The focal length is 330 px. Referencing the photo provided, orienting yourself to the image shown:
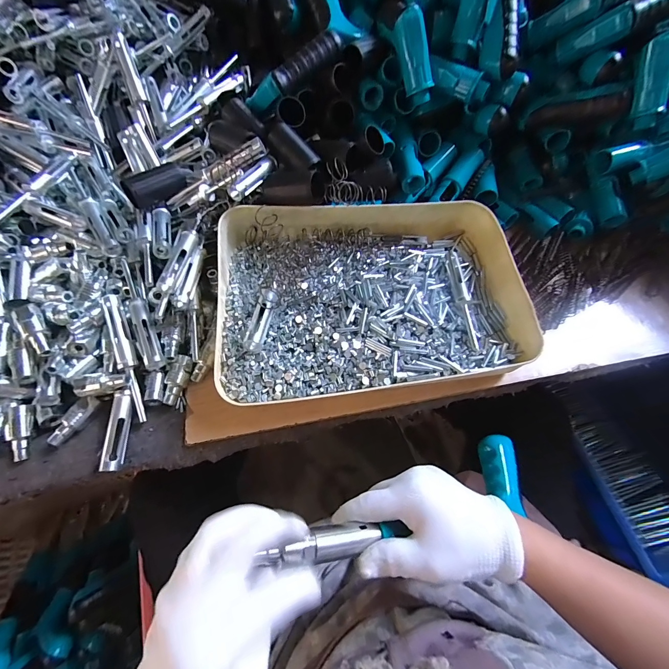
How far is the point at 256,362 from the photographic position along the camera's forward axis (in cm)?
31.4

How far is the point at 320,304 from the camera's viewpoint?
1.159 ft

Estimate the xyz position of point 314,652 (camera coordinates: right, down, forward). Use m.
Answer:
(-0.019, 0.313, 0.322)

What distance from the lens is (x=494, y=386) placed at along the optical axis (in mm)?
354

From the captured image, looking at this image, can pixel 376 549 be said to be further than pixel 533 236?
No

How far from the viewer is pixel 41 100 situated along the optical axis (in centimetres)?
41.1

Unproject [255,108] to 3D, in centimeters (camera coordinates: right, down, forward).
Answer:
(-9.6, -27.4, 39.6)

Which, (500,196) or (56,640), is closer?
(500,196)

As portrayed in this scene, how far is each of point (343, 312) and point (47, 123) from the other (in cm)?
45.3

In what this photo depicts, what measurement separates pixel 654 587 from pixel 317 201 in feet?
1.48

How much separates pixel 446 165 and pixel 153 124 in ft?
1.28

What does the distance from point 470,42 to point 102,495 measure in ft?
3.66

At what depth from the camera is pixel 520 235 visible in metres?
0.47

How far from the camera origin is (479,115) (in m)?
0.42

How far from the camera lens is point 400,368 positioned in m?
0.32

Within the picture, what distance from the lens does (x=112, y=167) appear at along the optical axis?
1.390 ft

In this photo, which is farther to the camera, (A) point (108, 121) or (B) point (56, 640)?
(B) point (56, 640)

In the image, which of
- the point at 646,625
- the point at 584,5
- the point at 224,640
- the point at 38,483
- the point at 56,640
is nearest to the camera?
the point at 224,640

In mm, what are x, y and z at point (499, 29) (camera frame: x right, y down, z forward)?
(183, -337, 361)

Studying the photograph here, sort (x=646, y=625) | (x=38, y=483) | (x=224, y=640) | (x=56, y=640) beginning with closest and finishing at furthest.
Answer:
(x=224, y=640) → (x=646, y=625) → (x=38, y=483) → (x=56, y=640)

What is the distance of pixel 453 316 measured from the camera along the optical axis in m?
0.36

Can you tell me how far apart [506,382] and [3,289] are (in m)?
0.55

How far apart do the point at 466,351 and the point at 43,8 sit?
62.2 centimetres
